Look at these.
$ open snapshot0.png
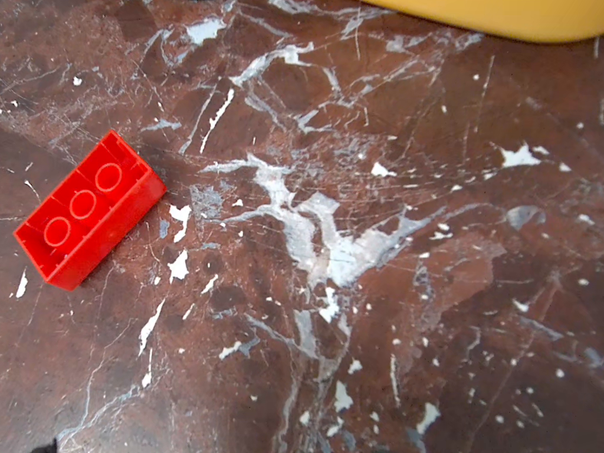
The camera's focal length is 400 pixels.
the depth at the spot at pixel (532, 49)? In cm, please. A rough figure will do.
20 centimeters
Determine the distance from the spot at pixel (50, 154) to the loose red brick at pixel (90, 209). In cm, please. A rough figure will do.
6 centimeters
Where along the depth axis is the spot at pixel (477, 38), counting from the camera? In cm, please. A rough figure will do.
20 centimeters
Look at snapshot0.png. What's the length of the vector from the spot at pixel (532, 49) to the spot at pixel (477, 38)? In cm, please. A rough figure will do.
2 centimeters
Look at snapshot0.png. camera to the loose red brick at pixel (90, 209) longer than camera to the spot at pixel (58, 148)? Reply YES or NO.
NO
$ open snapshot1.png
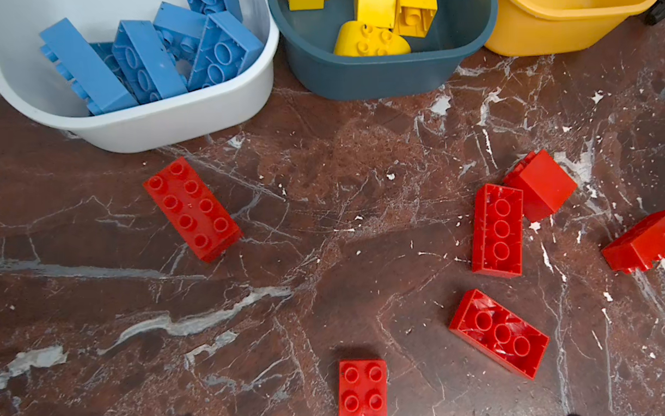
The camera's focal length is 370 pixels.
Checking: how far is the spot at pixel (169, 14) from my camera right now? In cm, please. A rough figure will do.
28 centimeters
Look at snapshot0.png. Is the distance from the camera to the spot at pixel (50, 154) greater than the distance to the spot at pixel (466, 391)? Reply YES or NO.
YES
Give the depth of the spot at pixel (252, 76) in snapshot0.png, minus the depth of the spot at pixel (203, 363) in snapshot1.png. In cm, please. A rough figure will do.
-5 centimeters
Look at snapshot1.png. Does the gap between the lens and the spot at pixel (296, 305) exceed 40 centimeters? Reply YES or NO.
NO
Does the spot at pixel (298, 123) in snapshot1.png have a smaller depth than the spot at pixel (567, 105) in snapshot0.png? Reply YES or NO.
NO
